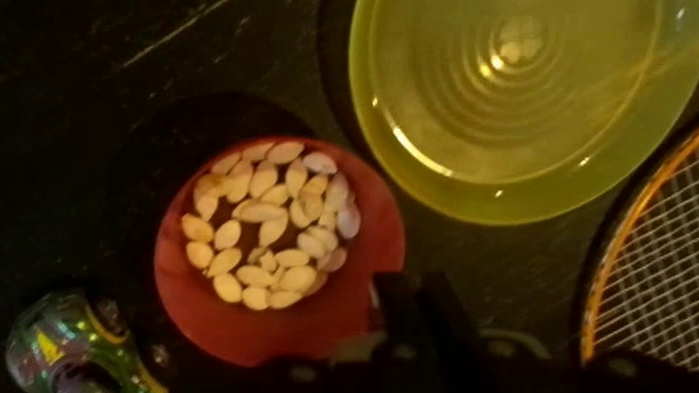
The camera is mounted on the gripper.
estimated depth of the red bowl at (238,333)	37.0 centimetres
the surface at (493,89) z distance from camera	38.6 centimetres
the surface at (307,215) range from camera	37.2 centimetres
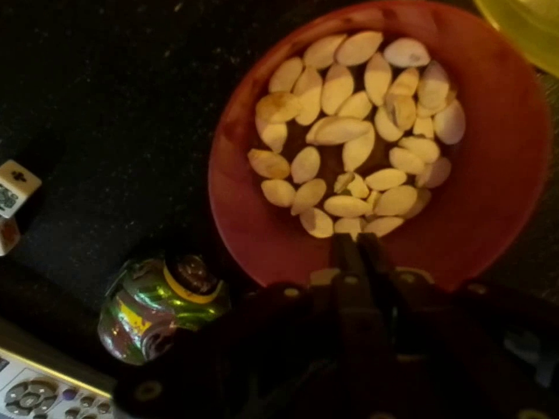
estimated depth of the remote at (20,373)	21.4 centimetres
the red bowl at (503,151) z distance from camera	16.6 centimetres
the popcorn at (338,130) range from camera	17.4 centimetres
